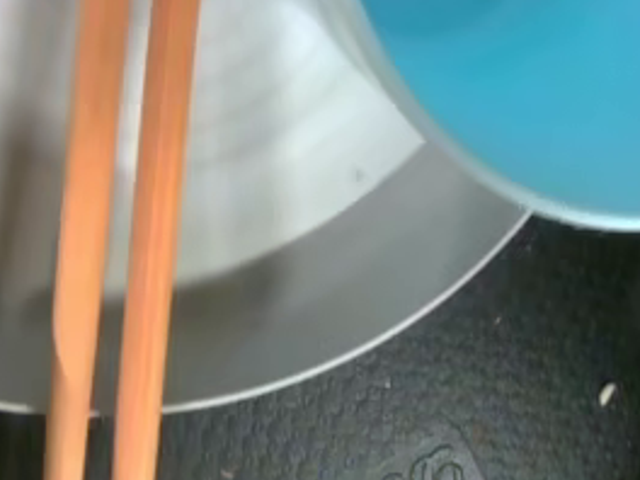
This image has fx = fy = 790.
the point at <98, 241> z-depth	14 cm.
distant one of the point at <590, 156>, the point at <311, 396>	The point at <311, 396>.
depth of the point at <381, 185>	17 cm.
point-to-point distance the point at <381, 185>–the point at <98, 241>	6 cm.
